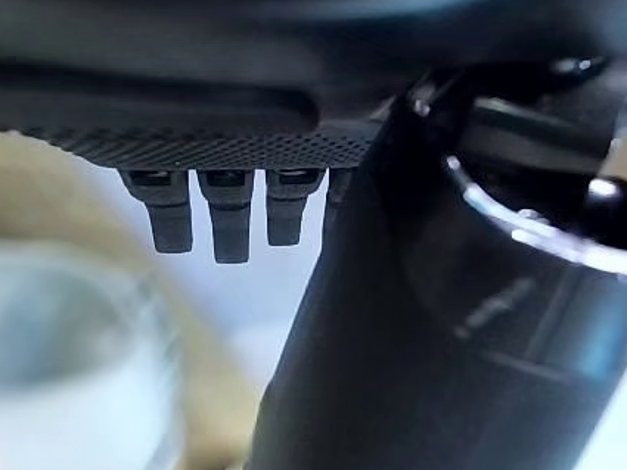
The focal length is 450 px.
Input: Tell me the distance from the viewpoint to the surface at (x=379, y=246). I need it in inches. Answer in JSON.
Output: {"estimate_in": 2.4}
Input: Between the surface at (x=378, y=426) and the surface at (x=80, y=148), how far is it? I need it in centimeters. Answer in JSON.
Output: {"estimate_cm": 6.5}
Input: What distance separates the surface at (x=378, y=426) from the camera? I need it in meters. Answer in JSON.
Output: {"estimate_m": 0.065}
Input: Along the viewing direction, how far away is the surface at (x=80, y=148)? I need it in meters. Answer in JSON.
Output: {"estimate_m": 0.073}
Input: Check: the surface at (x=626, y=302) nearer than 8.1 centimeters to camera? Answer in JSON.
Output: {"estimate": true}
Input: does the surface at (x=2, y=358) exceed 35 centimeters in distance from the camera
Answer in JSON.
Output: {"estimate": false}
